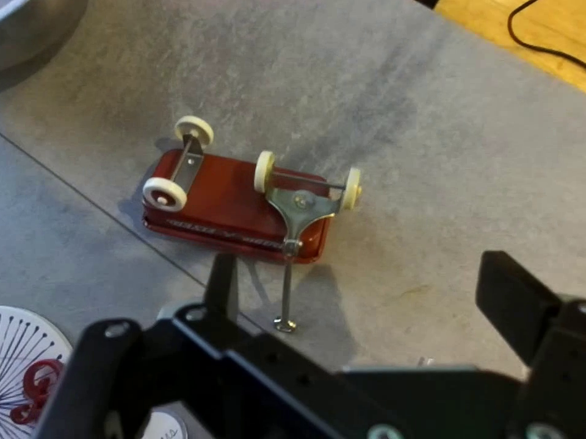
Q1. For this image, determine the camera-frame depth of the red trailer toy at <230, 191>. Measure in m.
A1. Approximately 0.231 m.

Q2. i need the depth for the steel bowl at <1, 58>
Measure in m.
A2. Approximately 0.234 m.

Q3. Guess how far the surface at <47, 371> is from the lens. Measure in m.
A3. Approximately 0.226 m.

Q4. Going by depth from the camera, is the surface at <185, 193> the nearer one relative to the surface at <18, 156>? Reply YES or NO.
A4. YES.

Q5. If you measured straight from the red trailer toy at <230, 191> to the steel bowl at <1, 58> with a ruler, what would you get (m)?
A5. Approximately 0.143 m.

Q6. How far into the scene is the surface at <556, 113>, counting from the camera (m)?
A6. Approximately 0.268 m.

